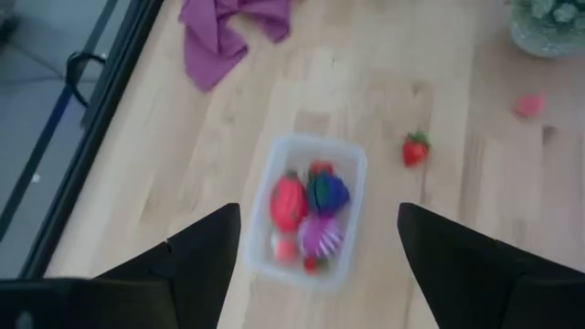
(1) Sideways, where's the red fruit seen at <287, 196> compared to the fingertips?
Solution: Left: 20 millimetres
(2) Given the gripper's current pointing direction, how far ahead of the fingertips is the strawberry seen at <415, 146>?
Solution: Roughly 261 millimetres
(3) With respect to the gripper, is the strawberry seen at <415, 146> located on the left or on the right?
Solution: Right
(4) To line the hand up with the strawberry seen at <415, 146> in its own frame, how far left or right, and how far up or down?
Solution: Right: 140 millimetres and down: 47 millimetres
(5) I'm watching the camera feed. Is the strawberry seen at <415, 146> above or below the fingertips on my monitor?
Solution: Above
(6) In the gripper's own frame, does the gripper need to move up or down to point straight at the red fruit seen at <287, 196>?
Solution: Down
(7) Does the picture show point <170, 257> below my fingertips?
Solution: Yes
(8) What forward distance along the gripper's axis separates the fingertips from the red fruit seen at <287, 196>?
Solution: Roughly 223 millimetres
